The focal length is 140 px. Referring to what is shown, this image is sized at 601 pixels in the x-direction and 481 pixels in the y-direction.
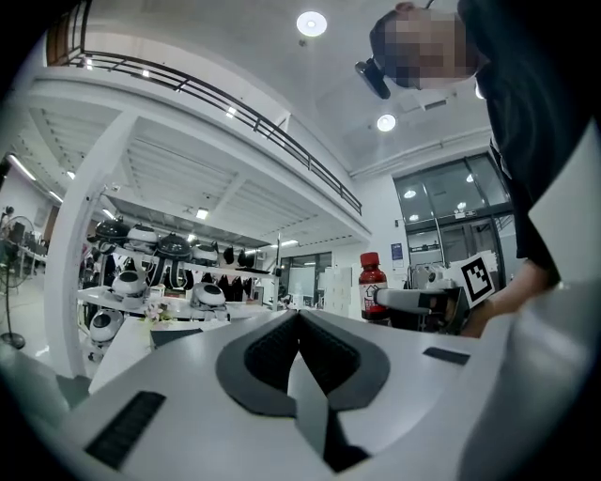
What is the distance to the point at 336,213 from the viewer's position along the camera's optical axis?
9.149ft

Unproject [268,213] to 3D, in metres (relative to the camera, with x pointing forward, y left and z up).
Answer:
(3.349, 0.706, 0.661)

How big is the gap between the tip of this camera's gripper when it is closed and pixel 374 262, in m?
0.153

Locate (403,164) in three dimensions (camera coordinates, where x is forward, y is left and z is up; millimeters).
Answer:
(3708, -3474, 2509)

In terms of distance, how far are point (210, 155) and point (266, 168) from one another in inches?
27.19

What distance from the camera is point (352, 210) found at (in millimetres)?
3182

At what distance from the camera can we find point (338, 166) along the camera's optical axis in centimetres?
420.9

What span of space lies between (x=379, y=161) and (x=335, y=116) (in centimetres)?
209.6

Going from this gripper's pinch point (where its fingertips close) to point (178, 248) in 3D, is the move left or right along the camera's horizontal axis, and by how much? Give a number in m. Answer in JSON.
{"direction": "left", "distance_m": 0.989}

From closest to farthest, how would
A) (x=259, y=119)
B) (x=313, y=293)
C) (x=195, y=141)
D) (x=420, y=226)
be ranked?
(x=195, y=141), (x=259, y=119), (x=420, y=226), (x=313, y=293)

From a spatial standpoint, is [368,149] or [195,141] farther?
[368,149]

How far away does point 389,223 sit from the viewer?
12.555ft

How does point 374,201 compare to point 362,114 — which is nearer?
point 362,114

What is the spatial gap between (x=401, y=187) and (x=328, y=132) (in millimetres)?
2994

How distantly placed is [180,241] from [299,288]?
5438 mm

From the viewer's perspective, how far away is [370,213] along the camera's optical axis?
4.294 m

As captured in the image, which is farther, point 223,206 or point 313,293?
point 313,293

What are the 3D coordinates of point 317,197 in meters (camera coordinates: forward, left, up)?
(2.387, -0.353, 0.752)

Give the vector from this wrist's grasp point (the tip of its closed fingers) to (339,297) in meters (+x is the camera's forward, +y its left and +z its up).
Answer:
(3.912, -1.255, -1.640)

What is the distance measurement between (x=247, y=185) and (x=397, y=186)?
15.606ft

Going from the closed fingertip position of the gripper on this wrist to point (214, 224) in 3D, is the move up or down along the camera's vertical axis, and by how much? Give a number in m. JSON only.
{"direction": "up", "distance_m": 0.209}

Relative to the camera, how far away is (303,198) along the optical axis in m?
2.214

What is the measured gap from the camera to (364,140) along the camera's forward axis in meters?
3.658

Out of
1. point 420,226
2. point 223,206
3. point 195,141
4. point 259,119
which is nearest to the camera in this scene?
point 195,141

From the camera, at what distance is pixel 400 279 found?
3.249 meters

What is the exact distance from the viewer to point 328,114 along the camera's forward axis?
294.2 centimetres

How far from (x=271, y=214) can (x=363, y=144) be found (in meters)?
3.706
